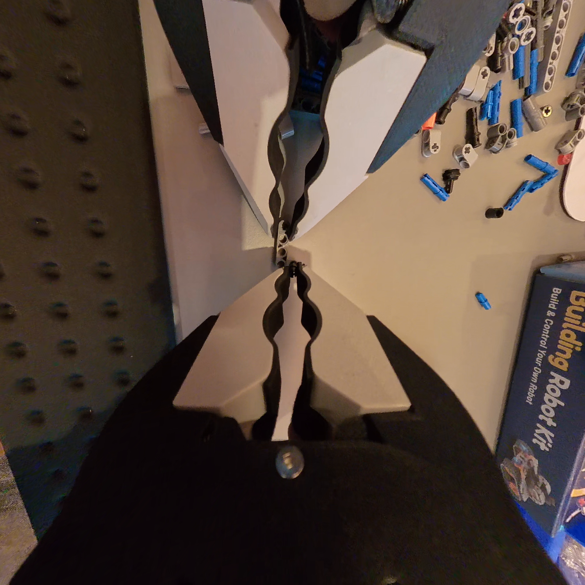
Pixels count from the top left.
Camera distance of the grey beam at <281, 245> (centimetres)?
about 15.7 centimetres
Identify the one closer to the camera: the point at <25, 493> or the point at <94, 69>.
the point at <94, 69>
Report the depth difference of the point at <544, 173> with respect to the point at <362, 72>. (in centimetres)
about 10.9 centimetres
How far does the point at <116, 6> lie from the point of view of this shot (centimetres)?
about 10.9 centimetres
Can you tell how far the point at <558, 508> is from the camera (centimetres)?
about 20.4 centimetres
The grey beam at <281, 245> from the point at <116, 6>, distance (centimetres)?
about 13.0 centimetres
